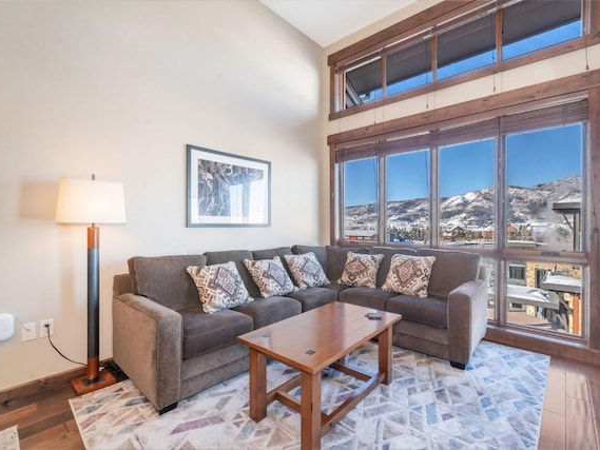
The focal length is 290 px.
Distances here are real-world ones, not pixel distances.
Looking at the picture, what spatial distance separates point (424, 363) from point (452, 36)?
3.66 meters

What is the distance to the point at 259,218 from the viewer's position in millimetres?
3668

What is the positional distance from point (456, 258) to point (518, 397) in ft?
4.36

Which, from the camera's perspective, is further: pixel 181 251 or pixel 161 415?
pixel 181 251

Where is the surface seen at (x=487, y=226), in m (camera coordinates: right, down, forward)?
(2.08, 0.01, 3.20)

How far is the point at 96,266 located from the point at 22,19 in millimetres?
1788

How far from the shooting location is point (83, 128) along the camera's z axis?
92.3 inches

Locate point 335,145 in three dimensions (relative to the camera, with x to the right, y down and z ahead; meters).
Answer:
(0.56, -1.23, 4.54)

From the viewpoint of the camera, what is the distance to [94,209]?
205 centimetres

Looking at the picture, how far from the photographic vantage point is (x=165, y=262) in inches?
98.7

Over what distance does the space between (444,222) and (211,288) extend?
2.77 metres

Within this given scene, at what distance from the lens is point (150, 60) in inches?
107

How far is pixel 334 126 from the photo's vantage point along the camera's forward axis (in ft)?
15.0

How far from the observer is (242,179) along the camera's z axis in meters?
3.45

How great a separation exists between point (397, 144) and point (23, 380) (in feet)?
14.0

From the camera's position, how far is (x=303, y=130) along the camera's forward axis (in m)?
4.29

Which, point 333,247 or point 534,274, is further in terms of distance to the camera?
point 333,247

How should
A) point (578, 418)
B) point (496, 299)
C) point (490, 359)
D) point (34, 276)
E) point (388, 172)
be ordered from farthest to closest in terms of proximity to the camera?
point (388, 172), point (496, 299), point (490, 359), point (34, 276), point (578, 418)

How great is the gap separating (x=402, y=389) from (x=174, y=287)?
1.95m

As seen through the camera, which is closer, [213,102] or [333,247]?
[213,102]

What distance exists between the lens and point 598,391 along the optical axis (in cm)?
206

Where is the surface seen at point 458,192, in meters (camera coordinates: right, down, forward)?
(1.87, -0.39, 3.42)

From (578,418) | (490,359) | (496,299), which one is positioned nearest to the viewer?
(578,418)
